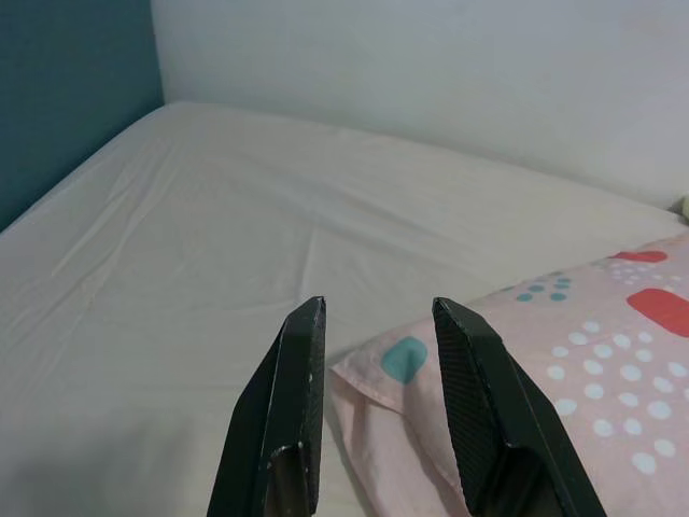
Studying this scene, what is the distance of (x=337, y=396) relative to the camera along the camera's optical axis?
1.199ft

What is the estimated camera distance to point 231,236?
0.582 metres

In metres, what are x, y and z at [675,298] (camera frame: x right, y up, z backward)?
(0.278, -0.037, -0.358)

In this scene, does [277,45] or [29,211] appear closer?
[29,211]

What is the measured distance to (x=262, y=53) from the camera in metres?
0.828

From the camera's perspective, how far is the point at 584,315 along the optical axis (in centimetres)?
33.9

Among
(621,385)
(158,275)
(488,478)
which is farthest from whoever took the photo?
(158,275)

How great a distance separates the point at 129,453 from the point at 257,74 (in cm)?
72.4

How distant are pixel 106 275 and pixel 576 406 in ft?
1.636

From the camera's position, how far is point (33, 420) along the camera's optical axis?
371 millimetres

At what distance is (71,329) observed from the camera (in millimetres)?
446

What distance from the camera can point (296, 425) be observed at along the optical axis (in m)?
0.069

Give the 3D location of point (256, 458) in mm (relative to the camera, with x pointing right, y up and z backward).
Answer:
(-14, -31, -65)

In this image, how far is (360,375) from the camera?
344 millimetres

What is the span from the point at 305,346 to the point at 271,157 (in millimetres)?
709

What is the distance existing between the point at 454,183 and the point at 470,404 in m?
0.732

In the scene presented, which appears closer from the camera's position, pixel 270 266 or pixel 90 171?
pixel 270 266

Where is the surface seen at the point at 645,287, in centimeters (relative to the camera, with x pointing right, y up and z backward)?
(26.3, -2.8, -37.2)

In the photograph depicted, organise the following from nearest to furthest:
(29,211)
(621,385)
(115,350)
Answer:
(621,385)
(115,350)
(29,211)

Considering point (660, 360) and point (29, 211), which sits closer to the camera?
point (660, 360)

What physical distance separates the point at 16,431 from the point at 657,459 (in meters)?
0.480

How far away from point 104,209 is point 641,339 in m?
0.635

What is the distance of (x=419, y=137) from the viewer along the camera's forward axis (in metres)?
0.881
